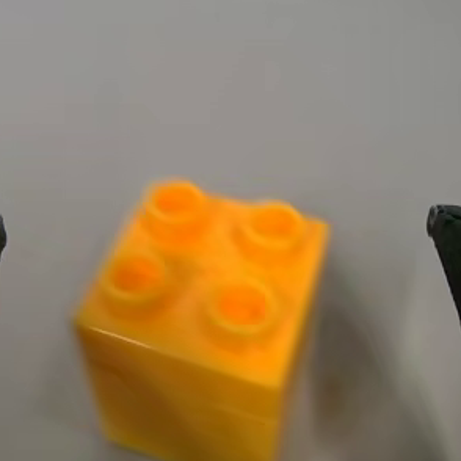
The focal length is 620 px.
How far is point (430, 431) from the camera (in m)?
0.106
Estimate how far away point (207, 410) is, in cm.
9.6
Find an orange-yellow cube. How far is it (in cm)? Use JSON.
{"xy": [190, 320], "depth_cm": 9.5}
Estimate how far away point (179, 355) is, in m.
0.090
